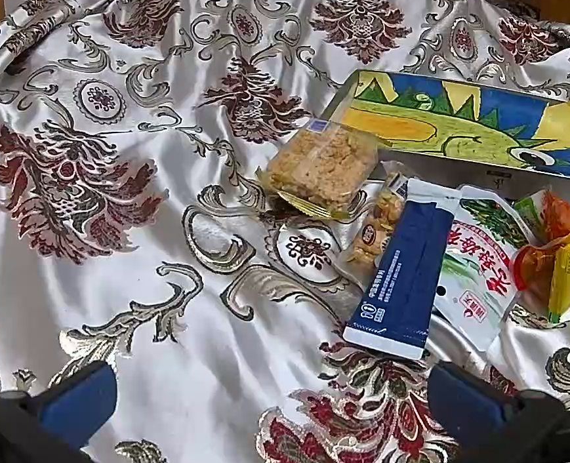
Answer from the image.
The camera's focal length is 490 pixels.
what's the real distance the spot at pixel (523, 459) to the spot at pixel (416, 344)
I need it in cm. Estimated: 19.3 cm.
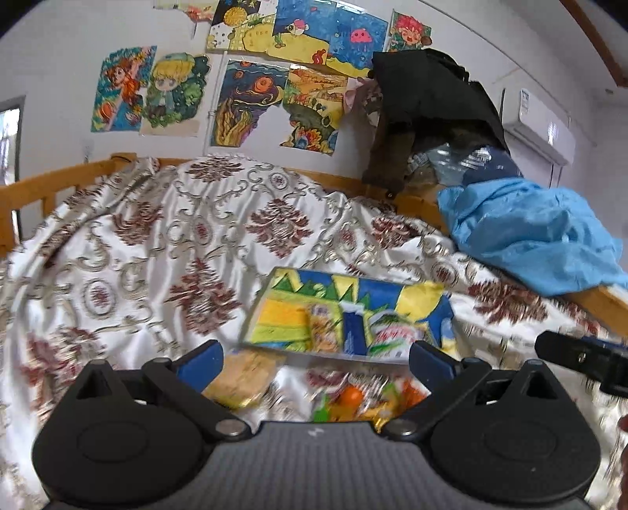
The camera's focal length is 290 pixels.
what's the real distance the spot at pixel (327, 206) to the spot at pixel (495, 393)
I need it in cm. Estimated: 74.5 cm.
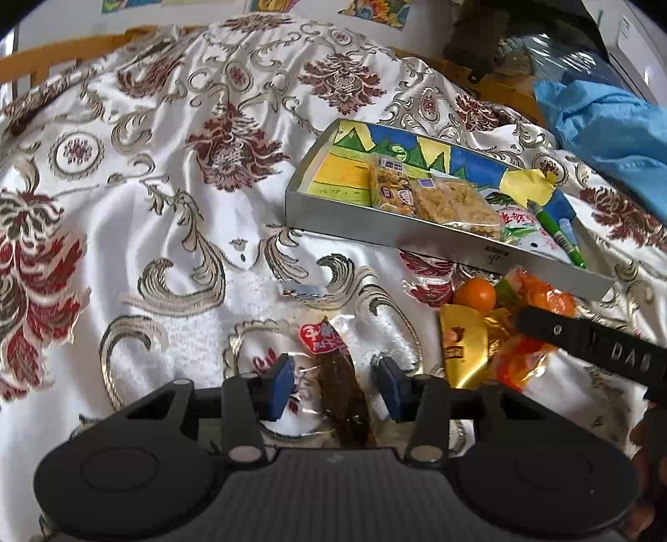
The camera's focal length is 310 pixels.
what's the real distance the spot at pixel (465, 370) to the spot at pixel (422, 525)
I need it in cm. Estimated: 14.9 cm.
